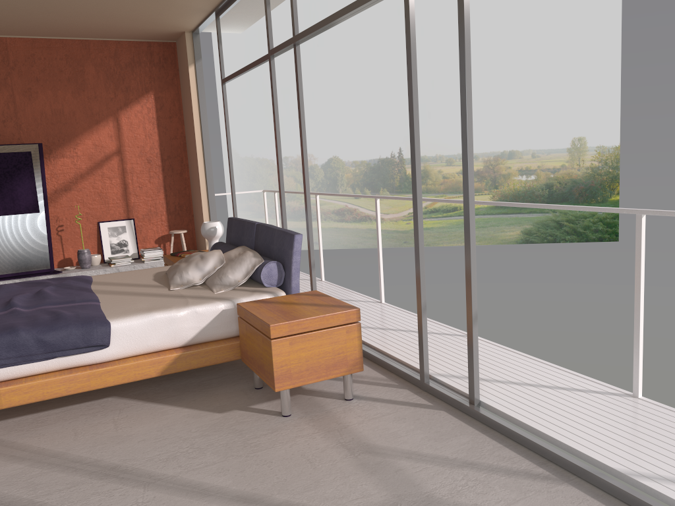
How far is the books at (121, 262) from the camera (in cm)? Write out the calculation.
Edge pixels: (109, 264), (134, 261)
Physical size: about 32.5 cm
Size in pixels = sqrt((134 - 109)^2 + (264 - 261)^2) = 25 px
Focal length: about 580 px
Distance = focal length * physical size / size in pixels = 580 * 32.5 / 25 = 754.0 cm
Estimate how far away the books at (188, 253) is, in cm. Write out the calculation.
Edge pixels: (170, 255), (208, 250)
Physical size: about 39.1 cm
Size in pixels = sqrt((208 - 170)^2 + (255 - 250)^2) = 38 px
Distance = focal length * physical size / size in pixels = 580 * 39.1 / 38 = 596.8 cm
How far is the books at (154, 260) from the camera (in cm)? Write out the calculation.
Edge pixels: (143, 261), (163, 259)
Physical size: about 27.0 cm
Size in pixels = sqrt((163 - 143)^2 + (261 - 259)^2) = 20 px
Distance = focal length * physical size / size in pixels = 580 * 27.0 / 20 = 783.0 cm
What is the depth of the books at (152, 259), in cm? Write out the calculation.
Edge pixels: (143, 260), (163, 258)
Physical size: about 27.3 cm
Size in pixels = sqrt((163 - 143)^2 + (260 - 258)^2) = 20 px
Distance = focal length * physical size / size in pixels = 580 * 27.3 / 20 = 791.7 cm
